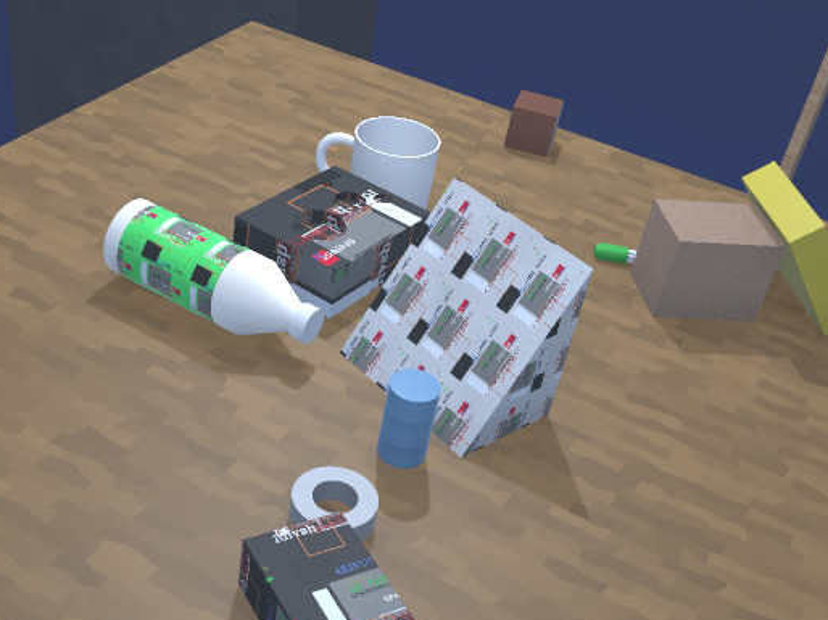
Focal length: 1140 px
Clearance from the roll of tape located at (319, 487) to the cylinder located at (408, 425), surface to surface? 4.1 cm
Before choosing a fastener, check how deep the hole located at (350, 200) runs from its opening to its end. 0.8 cm
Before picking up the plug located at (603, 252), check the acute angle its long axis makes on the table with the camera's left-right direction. 5 degrees
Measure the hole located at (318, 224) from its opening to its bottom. 1.3 cm
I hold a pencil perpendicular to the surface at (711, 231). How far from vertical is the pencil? 0 degrees
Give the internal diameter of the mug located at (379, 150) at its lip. 7.8 cm
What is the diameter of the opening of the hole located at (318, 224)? 5.1 cm
